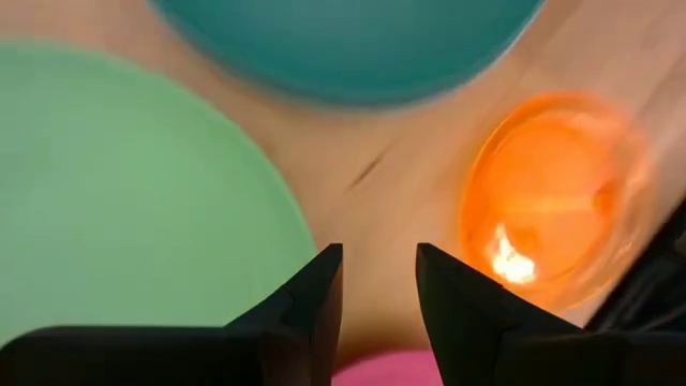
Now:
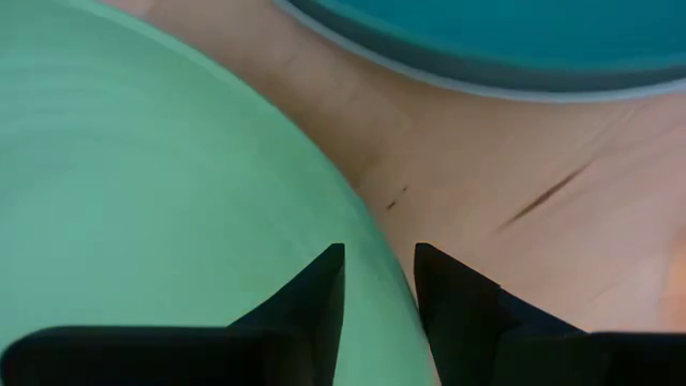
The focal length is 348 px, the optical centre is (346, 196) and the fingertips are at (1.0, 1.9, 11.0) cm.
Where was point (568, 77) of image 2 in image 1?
[370, 101]
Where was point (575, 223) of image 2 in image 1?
[387, 184]
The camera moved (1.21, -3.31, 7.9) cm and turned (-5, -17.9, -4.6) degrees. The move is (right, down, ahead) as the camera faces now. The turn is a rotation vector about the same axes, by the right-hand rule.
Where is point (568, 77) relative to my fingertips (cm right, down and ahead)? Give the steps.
In image 1: (370, 101)
Lens distortion: small
Without the rotation = (370, 101) rotated by (5, 17.9, 4.6) degrees = (498, 65)
Parallax in x = 498 - 568 = -70 px
Pixels from centre = 498 - 346 = 152 px
Depth = (focal length × move right - pixels from centre × move ahead) / parallax = (348 × 1.21 - 152 × 7.9) / (-70) = (421.08 - 1200.8) / (-70) = -779.72 / (-70) = 11.1 cm
Right of the camera = (x - centre x) × depth / focal length = (568 - 346) × 11.1 / 348 = 7.1 cm
Down from the camera = (y - centre y) × depth / focal length = (77 - 196) × 11.1 / 348 = -3.8 cm
From the fingertips = (right, down, depth) - fingertips = (7.1, -3.8, 11.1) - (1.0, 1.9, 11.0) = (6.1, -5.7, 0.1) cm
Between the fingers? no
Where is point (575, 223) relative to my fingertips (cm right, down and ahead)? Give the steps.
In image 1: (387, 184)
Lens distortion: small
Without the rotation = (387, 184) rotated by (5, 17.9, 4.6) degrees = (508, 159)
Parallax in x = 508 - 575 = -67 px
Pixels from centre = 508 - 346 = 162 px
Depth = (focal length × move right - pixels from centre × move ahead) / parallax = (348 × 1.21 - 162 × 7.9) / (-67) = (421.08 - 1279.8) / (-67) = -858.72 / (-67) = 12.8 cm
Right of the camera = (x - centre x) × depth / focal length = (575 - 346) × 12.8 / 348 = 8.4 cm
Down from the camera = (y - centre y) × depth / focal length = (223 - 196) × 12.8 / 348 = 1.0 cm
From the fingertips = (right, down, depth) - fingertips = (8.4, 1.0, 12.8) - (1.0, 1.9, 11.0) = (7.4, -0.9, 1.8) cm
Between the fingers? no
